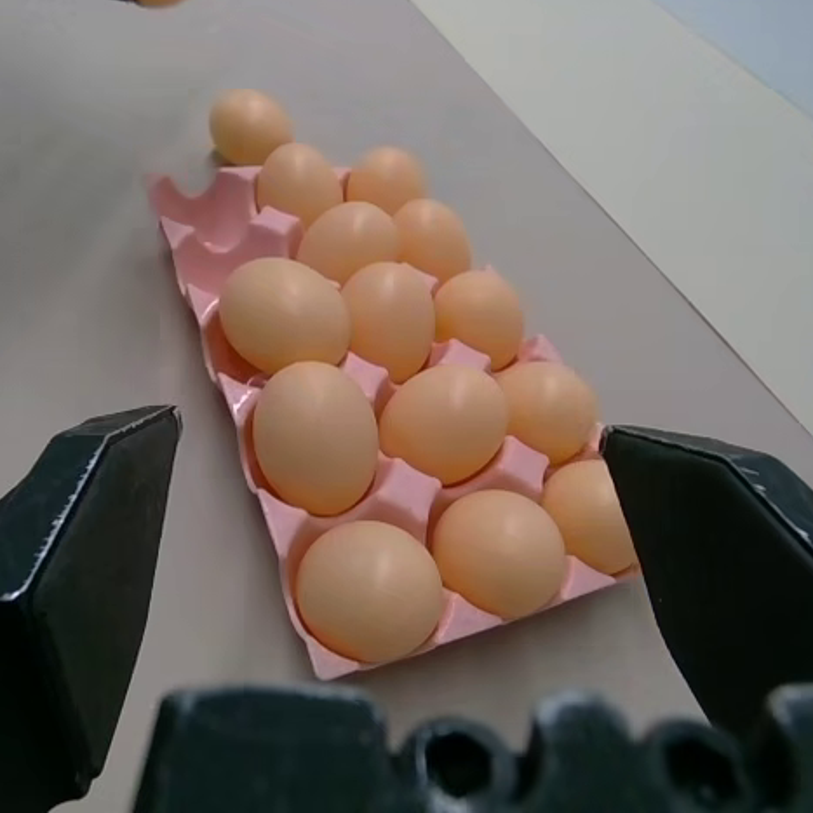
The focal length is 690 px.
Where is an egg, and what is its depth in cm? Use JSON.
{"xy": [368, 596], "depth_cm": 18.6}
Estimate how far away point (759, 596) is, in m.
0.07
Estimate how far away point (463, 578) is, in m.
0.21
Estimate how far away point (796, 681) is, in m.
0.06
